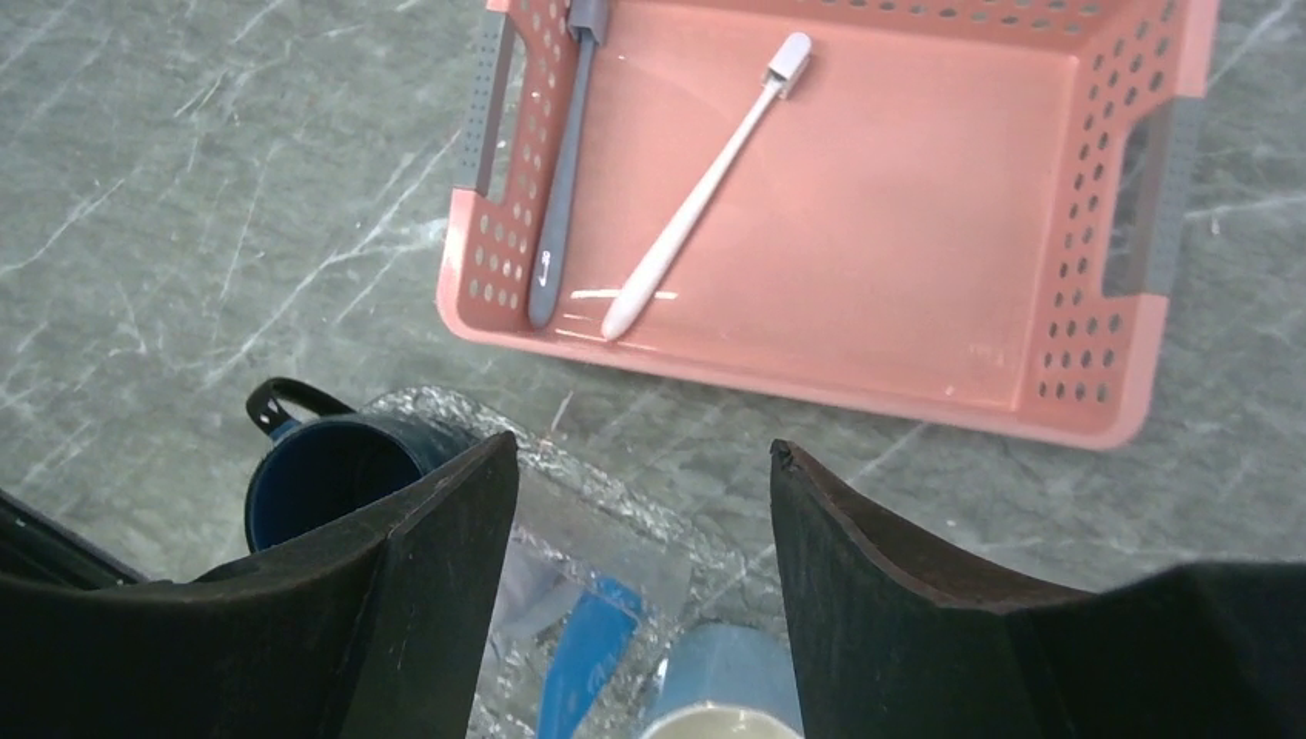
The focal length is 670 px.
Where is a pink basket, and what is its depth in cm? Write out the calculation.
Position in the image: (1109, 391)
Edges: (470, 110), (1179, 229)
Size in pixels = √((1179 − 470)² + (229 − 110)²) = 719 px
Physical size ≈ 29.6 cm
Distance = focal length × physical size / size in pixels = 670 × 29.6 / 719 = 27.6 cm
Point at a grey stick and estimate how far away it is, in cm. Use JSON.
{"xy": [562, 171], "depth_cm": 36.4}
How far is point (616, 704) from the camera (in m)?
0.361
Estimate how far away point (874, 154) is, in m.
0.353
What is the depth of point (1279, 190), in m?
0.336
